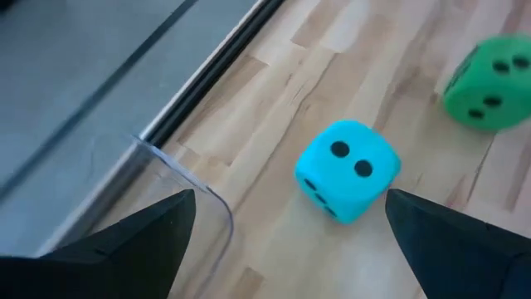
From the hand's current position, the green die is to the right.
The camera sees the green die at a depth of 28.7 cm.
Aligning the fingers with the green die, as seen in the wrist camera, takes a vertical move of 1.8 cm up.
